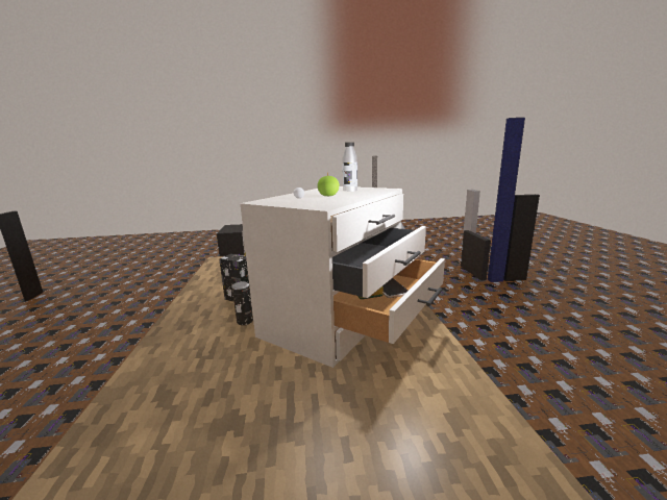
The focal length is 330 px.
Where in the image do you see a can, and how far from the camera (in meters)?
(242, 303), 1.023 meters

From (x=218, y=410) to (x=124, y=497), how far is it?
0.669 ft

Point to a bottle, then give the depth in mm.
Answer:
[349, 168], 1020 mm

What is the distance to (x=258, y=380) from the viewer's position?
0.795m

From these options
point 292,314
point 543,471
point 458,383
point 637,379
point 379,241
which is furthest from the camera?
point 637,379

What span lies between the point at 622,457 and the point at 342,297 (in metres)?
1.427

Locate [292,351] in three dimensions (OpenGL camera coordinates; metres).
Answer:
(-0.115, -0.283, -0.906)

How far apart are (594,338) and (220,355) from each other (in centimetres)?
244.0

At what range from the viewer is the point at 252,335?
38.95 inches

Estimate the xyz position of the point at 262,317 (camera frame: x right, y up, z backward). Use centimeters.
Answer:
(-20.6, -19.4, -94.0)

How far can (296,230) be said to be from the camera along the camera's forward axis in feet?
2.556

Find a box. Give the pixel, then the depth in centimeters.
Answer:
(232, 273), 117.9 centimeters

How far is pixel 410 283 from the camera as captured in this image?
104.9 cm

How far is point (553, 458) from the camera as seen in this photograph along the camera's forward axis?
1.887 ft

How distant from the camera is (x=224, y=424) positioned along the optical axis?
67.0 cm

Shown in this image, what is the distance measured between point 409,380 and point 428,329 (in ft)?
0.823

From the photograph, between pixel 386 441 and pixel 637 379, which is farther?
pixel 637 379

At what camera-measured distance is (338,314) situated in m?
0.802

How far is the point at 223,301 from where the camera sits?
122.4cm

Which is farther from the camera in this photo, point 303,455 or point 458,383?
point 458,383
